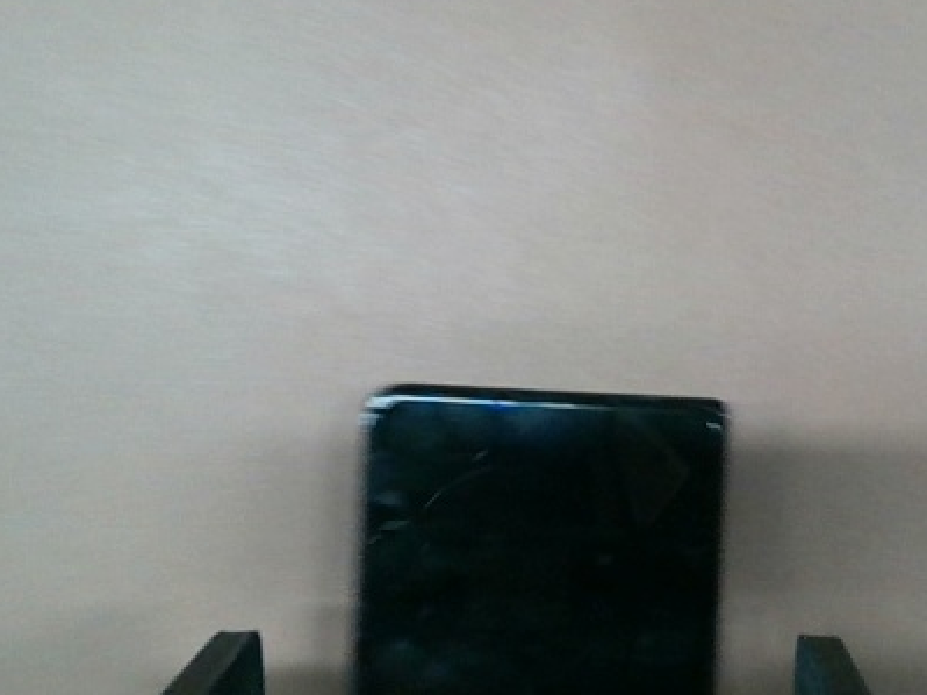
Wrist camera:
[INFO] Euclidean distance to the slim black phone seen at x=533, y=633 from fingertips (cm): 0.6
